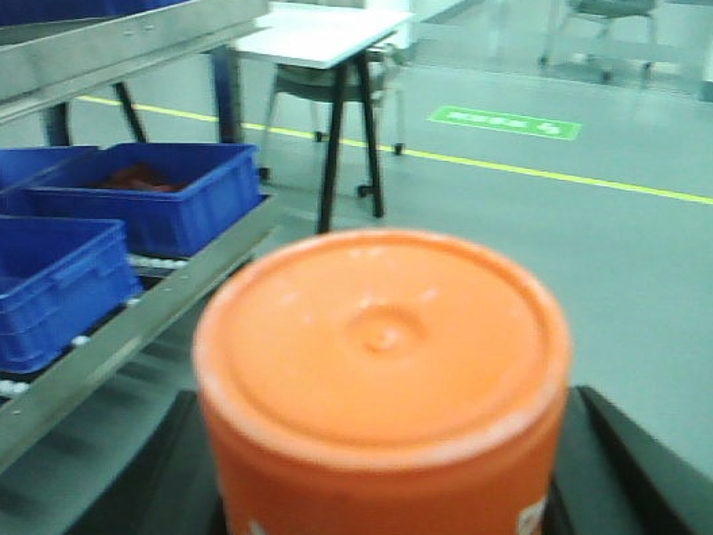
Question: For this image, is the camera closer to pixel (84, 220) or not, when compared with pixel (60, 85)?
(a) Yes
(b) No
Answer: b

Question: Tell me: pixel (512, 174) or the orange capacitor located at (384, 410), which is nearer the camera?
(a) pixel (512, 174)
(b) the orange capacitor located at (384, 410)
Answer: b

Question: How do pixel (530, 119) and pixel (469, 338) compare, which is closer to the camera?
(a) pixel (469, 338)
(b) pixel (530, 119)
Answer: a

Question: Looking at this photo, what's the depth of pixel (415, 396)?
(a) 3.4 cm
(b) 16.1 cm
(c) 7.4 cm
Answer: c

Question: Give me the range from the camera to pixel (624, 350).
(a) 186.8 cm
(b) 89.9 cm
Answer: a

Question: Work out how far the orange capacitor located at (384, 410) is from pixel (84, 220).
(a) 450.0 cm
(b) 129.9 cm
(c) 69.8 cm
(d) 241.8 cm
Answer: b

